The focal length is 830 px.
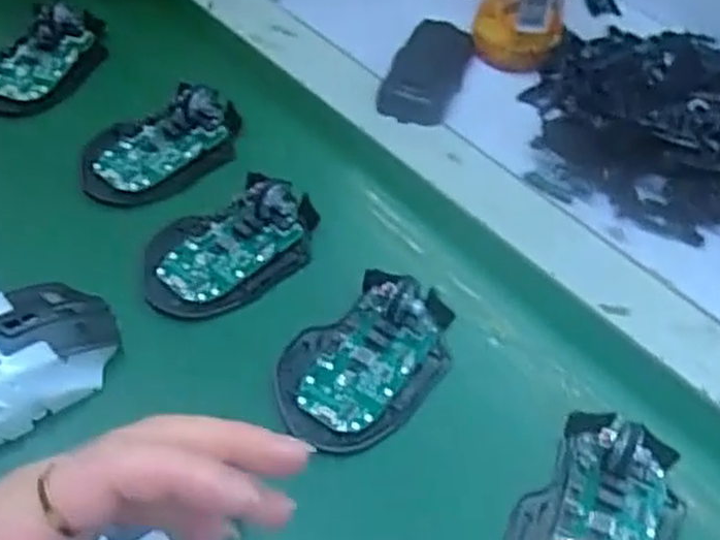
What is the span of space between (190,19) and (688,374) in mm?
464

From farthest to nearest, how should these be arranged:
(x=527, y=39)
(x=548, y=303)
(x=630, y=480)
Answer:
(x=527, y=39), (x=548, y=303), (x=630, y=480)

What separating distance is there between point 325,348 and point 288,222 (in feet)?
0.31

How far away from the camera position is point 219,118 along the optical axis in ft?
1.87

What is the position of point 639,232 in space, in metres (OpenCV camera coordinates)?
(0.184, -0.025, 0.557)

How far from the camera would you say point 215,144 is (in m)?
0.56

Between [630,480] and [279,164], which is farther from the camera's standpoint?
[279,164]

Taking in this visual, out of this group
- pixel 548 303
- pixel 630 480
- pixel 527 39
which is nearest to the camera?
pixel 630 480

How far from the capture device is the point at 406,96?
0.60m

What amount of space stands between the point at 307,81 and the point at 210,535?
394mm

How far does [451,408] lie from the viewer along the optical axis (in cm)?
45.5

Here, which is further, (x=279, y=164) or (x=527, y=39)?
(x=527, y=39)

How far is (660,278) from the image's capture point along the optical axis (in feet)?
1.73

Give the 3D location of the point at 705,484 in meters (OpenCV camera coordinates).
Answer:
(0.177, 0.110, 0.436)

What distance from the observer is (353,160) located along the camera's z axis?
576mm

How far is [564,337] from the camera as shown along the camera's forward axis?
0.49 meters

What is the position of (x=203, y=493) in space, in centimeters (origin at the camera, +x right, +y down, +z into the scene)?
(-4.8, 6.8, 25.2)

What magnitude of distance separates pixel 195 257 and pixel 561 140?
271 mm

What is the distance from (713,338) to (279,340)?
0.26 m

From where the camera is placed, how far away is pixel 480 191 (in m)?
0.56

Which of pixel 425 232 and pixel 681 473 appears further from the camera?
pixel 425 232

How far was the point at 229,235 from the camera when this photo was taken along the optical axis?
506 millimetres

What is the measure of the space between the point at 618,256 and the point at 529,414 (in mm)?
139
